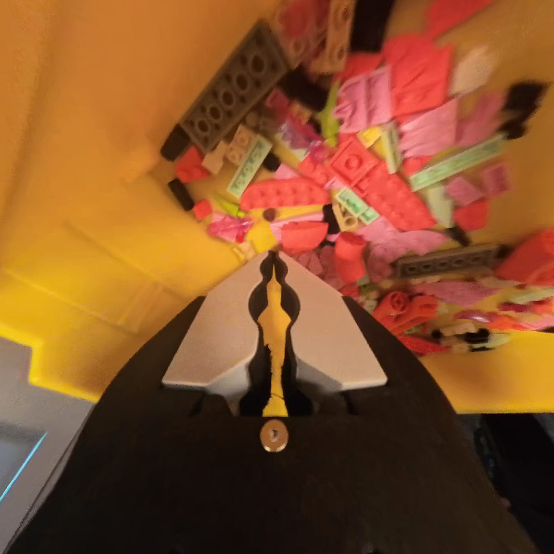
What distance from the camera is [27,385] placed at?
168.9 centimetres

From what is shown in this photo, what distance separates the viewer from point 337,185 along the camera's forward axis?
0.113 meters

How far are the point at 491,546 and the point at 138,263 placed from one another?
5.14 inches

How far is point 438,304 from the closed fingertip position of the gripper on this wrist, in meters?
0.112

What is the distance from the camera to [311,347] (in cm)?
7.5

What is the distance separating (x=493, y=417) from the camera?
0.459m

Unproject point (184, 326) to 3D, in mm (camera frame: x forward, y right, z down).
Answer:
(82, -33, 17)

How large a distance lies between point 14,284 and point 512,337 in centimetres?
30.0

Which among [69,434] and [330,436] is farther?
[69,434]

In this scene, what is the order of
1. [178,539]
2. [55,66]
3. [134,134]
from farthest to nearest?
1. [134,134]
2. [55,66]
3. [178,539]

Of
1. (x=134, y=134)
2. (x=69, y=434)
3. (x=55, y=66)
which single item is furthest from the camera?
(x=69, y=434)

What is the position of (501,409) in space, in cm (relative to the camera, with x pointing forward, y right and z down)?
(17.5, 16.9, 10.0)

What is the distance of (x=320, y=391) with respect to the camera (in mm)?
69

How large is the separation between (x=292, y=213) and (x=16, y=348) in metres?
2.519

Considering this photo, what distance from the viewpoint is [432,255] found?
132 mm

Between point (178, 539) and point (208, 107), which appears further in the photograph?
point (208, 107)

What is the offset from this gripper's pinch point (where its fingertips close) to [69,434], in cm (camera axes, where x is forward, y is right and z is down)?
(163.5, -159.2, 122.6)

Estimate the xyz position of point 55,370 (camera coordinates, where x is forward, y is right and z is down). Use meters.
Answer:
(0.079, -0.075, 0.032)

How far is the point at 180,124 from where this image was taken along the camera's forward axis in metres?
0.102

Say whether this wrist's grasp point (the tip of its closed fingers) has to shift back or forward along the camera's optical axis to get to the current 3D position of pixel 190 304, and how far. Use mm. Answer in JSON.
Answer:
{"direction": "back", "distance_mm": 61}

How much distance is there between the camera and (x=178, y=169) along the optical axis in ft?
0.388

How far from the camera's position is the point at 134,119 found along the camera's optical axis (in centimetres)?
8.2

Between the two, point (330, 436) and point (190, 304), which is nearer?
point (330, 436)

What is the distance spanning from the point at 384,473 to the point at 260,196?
0.372 ft

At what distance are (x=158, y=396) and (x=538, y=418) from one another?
552 mm

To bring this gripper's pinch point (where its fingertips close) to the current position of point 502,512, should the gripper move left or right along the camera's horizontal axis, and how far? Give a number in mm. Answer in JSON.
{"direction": "right", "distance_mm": 42}

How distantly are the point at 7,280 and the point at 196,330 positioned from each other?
6.2 centimetres
